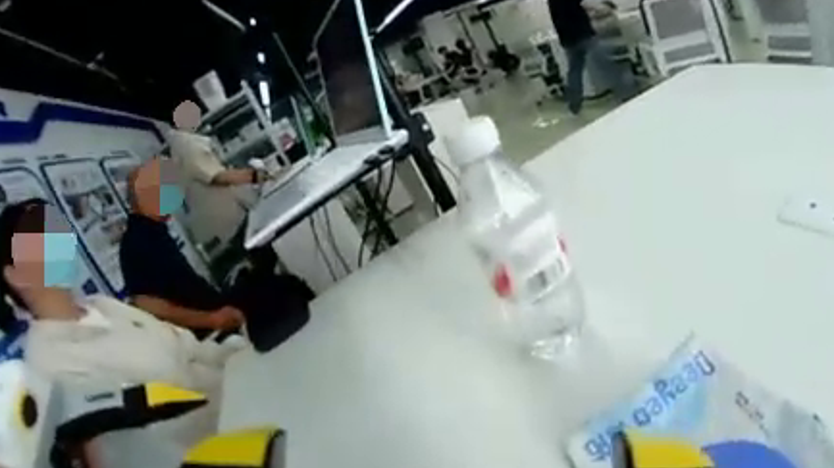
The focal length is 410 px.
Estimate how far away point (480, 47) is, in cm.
503.6
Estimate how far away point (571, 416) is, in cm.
23.8
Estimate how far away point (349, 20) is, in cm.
49.9
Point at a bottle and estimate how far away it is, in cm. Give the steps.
Location: (509, 222)
Opposite edges: (478, 254), (555, 219)
Size in the image = √((555 - 478)² + (254 - 219)²) = 85 px
True size ≈ 5.3 cm
Distance from the camera = focal length · true size / size in the image = 410 · 5.3 / 85 = 25.6 cm
